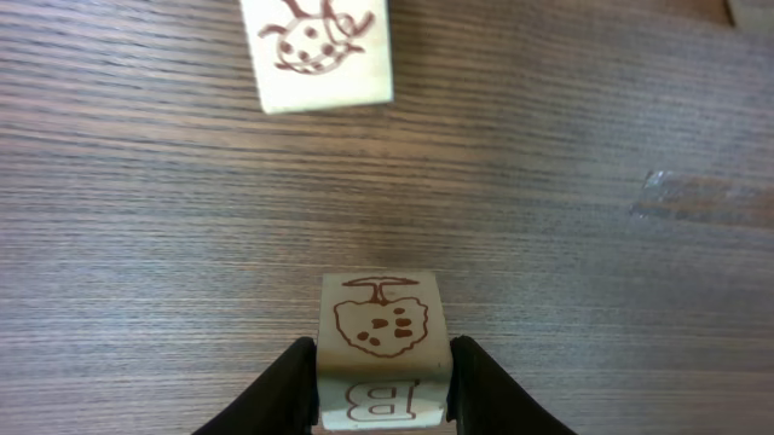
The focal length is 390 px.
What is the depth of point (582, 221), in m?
0.15
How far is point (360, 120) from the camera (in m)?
0.12
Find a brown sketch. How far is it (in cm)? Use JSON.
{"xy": [385, 336], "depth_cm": 9.0}
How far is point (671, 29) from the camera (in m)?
0.12
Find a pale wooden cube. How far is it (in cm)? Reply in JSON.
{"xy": [385, 367], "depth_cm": 8.5}
